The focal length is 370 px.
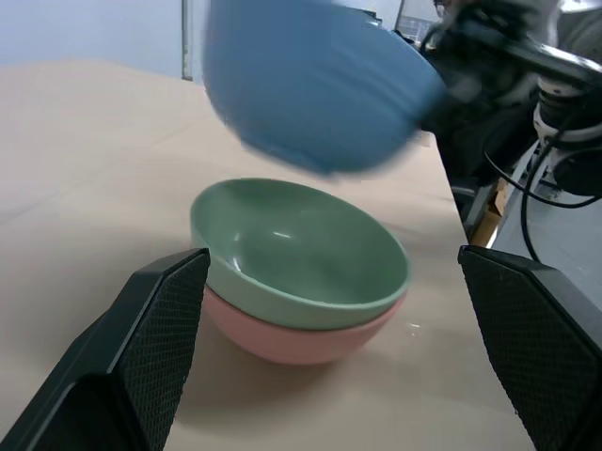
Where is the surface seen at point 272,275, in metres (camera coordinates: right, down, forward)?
(-0.020, 0.035, 0.262)

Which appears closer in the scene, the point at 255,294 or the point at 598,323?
the point at 598,323

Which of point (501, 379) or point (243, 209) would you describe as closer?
point (501, 379)

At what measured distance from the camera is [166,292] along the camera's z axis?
0.236 ft

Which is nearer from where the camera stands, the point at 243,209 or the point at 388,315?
the point at 388,315

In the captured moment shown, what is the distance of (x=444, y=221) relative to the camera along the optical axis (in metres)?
0.424

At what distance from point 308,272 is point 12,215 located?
248mm

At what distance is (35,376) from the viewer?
7.59 inches

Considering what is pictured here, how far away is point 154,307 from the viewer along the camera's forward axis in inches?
2.64

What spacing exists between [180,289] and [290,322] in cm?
9.8

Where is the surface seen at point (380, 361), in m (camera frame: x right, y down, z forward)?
(0.050, 0.085, 0.232)

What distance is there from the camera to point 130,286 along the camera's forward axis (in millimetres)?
72

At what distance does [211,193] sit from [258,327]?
10.4 cm

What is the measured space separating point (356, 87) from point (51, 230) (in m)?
0.261

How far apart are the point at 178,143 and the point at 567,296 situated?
1.539 feet

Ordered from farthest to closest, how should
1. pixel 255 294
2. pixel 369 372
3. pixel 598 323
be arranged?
pixel 369 372 > pixel 255 294 > pixel 598 323

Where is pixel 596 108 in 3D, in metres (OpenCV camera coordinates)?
(0.242, -0.097, 0.299)

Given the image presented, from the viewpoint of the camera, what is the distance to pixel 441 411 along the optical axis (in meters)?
0.209

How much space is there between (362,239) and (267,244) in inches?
2.74

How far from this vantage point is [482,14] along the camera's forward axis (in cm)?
21.0

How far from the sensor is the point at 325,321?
17.1cm

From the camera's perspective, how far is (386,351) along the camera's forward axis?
23.9cm

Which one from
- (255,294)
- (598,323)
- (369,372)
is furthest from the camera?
(369,372)
